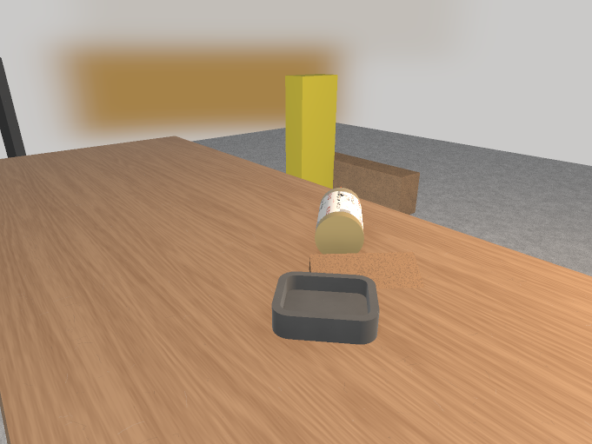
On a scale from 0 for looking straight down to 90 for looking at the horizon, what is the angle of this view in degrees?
Roughly 67 degrees.
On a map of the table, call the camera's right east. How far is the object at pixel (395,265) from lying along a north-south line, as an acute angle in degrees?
Roughly 87 degrees.
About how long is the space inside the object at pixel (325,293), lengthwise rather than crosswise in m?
Roughly 0.084 m.
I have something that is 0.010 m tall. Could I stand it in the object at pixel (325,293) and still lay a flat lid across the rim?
Yes.
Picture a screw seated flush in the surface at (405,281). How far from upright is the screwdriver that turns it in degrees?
Roughly 25 degrees.
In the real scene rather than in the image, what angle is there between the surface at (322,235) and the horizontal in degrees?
Roughly 90 degrees.
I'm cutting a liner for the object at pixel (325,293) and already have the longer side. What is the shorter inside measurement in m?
Roughly 0.064 m.
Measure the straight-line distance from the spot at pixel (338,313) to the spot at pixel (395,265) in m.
Roughly 0.115 m.
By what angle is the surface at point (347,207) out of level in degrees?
Roughly 17 degrees.
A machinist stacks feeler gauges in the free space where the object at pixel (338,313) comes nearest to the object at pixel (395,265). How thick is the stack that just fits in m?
Roughly 0.005 m.
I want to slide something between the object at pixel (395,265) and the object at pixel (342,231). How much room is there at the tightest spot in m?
Roughly 0.018 m.
